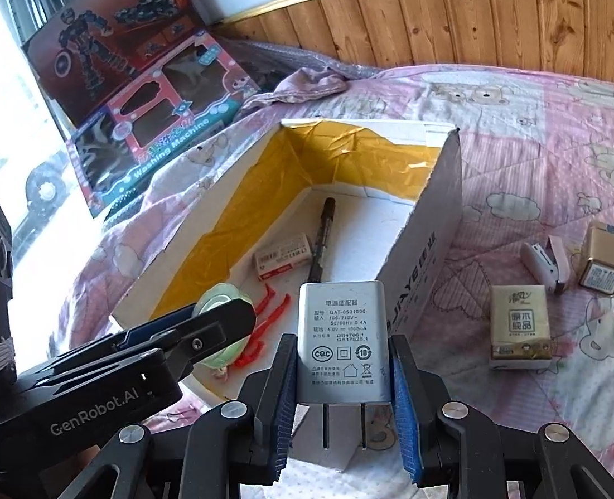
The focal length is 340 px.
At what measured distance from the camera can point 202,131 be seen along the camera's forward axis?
0.703m

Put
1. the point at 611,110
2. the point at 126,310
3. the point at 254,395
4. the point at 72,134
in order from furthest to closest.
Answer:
the point at 72,134 > the point at 611,110 > the point at 126,310 > the point at 254,395

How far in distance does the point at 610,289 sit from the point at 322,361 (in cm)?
31.0

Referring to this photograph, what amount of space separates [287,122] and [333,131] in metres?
0.066

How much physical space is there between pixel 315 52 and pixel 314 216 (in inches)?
20.86

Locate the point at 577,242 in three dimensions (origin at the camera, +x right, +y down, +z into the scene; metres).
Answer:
(0.291, -0.009, 0.288)

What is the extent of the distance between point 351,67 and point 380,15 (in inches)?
6.03

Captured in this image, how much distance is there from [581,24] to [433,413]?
71.1 cm

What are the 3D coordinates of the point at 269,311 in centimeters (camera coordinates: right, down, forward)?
(-4.3, 6.9, 38.2)

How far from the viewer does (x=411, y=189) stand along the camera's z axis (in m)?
0.389

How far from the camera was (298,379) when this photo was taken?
106 mm

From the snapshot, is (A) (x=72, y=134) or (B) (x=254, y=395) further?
(A) (x=72, y=134)

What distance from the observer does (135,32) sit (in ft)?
2.273

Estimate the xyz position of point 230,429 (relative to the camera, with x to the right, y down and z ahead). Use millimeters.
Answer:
(-19, 43, 73)

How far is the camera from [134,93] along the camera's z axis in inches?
29.20

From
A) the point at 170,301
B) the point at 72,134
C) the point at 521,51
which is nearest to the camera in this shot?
the point at 170,301

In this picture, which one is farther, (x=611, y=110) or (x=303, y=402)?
(x=611, y=110)

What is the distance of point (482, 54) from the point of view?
54.8 cm

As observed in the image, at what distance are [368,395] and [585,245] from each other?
0.296 m

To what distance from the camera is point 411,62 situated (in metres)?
0.650

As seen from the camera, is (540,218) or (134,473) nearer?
(134,473)

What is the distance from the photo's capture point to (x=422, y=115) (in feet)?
1.763

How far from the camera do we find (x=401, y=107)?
575mm
